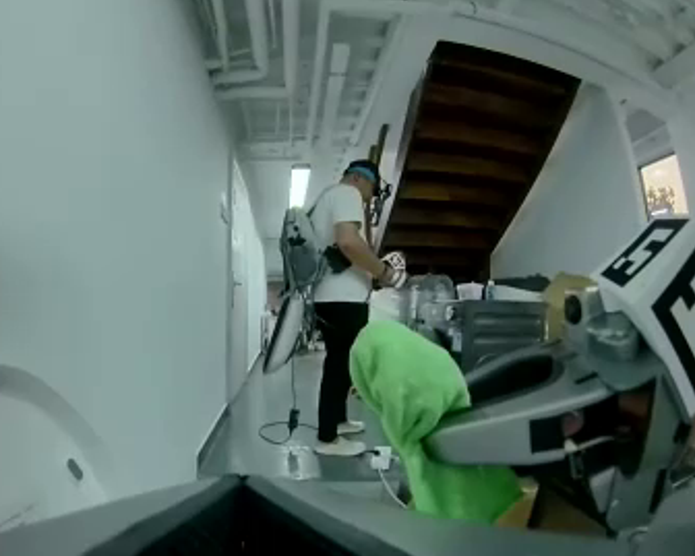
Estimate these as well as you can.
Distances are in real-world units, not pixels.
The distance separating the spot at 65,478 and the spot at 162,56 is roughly 1288 millimeters.
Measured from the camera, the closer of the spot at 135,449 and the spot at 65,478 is the spot at 65,478.
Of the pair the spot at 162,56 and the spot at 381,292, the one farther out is the spot at 381,292.
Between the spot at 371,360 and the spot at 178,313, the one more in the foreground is the spot at 371,360.
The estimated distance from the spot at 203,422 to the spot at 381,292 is 1732 millimeters.
